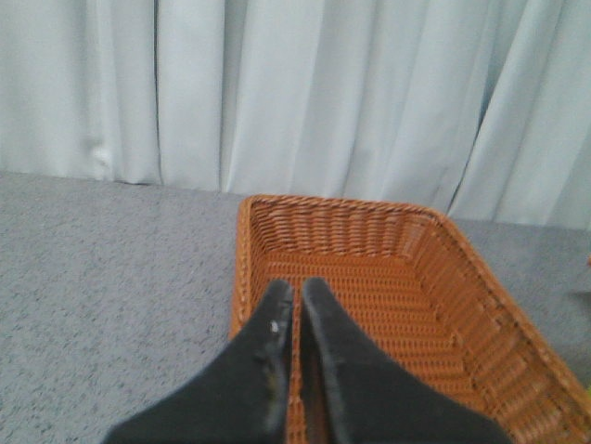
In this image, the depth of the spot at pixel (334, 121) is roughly 61.2 cm.
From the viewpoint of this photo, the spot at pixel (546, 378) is 33.2 cm away.
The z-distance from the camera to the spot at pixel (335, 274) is 49.3 cm.
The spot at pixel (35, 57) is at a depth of 54.5 cm.
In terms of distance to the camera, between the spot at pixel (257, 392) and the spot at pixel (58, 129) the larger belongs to the spot at pixel (58, 129).
